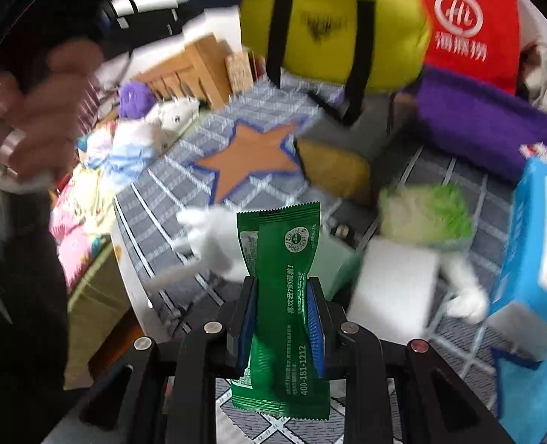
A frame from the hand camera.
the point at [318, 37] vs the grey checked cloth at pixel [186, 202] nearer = The point at [318, 37].
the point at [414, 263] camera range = 0.12 meters.
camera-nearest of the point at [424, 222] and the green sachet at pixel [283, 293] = The green sachet at pixel [283, 293].
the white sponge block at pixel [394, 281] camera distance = 0.12 meters.
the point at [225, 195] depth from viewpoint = 0.27 meters.
